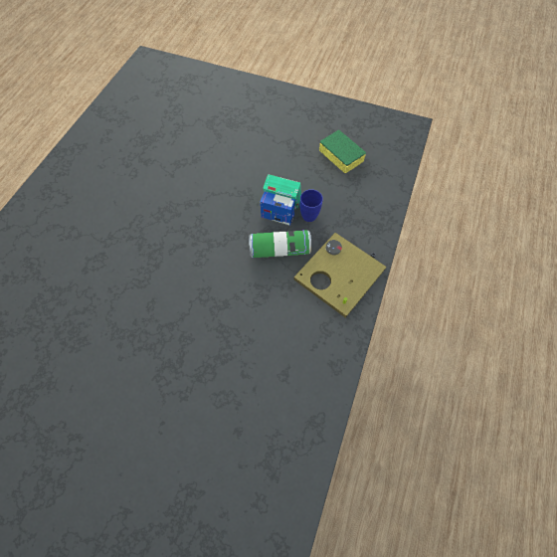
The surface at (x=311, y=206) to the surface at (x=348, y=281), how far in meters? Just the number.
0.21
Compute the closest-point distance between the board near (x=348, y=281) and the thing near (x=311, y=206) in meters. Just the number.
0.06
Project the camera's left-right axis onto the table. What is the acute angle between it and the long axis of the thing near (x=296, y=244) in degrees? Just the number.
4
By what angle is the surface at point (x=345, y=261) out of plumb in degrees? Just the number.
90
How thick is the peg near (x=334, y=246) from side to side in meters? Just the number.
0.04
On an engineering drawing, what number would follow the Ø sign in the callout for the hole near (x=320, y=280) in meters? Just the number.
0.05
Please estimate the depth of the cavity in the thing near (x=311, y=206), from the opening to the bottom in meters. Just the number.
0.06
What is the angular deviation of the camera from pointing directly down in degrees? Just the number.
27
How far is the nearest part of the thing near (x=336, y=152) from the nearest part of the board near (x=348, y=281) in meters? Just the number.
0.19
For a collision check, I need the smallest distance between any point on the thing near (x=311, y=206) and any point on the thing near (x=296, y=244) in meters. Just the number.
0.04
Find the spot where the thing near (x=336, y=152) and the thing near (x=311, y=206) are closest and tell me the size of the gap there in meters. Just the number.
0.14
